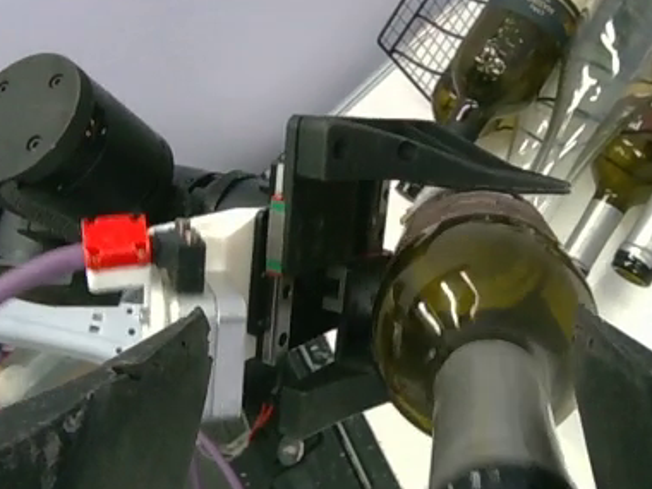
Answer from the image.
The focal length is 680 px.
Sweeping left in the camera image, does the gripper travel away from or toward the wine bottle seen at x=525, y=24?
away from
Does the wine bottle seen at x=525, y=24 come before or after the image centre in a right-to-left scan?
before
